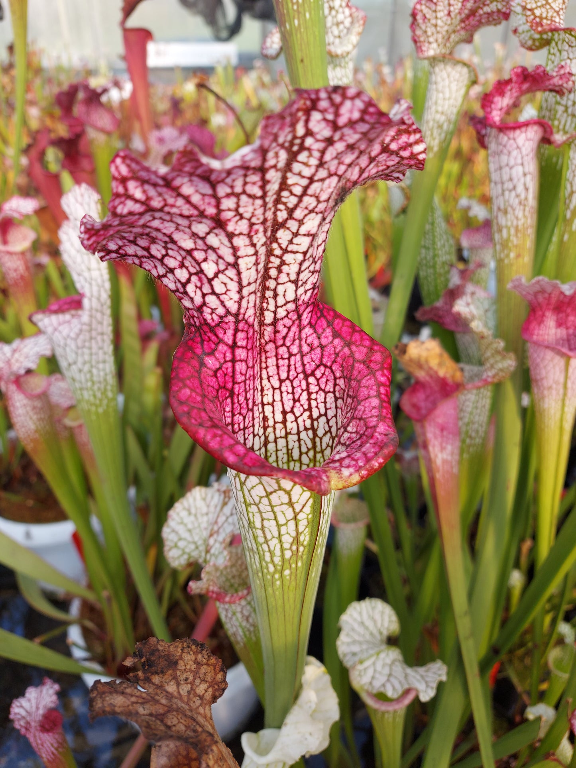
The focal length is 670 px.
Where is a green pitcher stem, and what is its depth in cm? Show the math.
Position in the image: (282, 576)
Edges: (280, 482), (280, 725)
Span in the image = 725 − 482 = 243 px
Physical span ≈ 8.5 cm
Depth = focal length × physical span / span in the image = 670 × 8.5 / 243 = 23.4 cm
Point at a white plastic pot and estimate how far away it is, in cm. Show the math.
Position in the image: (223, 706)
Edges: (68, 641), (254, 711)
Span in the image = √((254 − 68)² + (711 − 641)²) = 199 px
Physical span ≈ 13.3 cm
Depth = focal length × physical span / span in the image = 670 × 13.3 / 199 = 44.8 cm
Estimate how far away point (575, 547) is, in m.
0.29
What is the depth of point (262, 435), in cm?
25.0
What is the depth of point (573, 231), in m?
0.31
